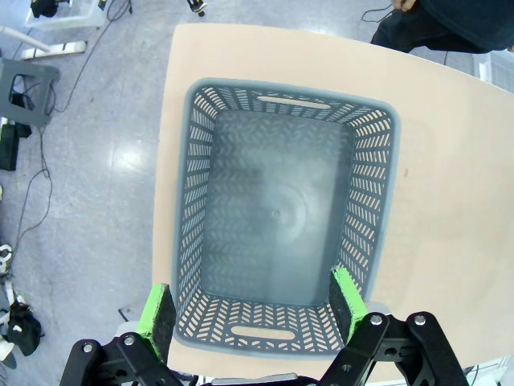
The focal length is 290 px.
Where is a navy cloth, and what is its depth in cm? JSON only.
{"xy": [479, 20], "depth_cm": 39.4}
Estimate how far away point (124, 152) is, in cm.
128.0
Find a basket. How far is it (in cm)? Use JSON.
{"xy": [287, 166], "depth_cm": 40.1}
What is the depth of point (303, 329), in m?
0.367
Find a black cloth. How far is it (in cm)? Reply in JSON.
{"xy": [404, 31], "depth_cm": 67.1}
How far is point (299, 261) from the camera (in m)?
0.422
